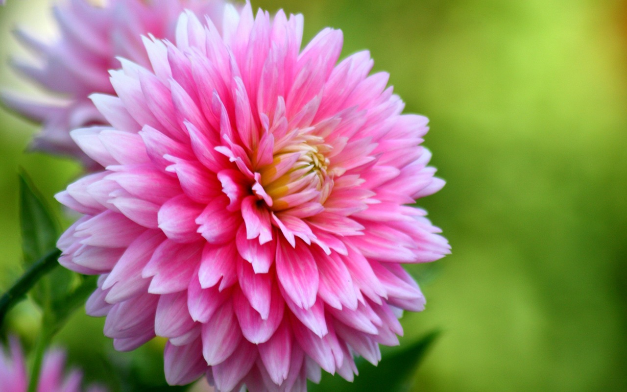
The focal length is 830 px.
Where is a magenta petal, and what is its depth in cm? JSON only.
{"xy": [297, 273], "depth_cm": 23.4}
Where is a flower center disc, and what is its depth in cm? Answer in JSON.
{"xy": [298, 174], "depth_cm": 24.5}
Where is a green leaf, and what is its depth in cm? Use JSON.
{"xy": [42, 244], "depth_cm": 24.9}
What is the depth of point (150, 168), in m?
0.224
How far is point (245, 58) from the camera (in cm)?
23.7
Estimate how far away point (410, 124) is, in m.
0.253
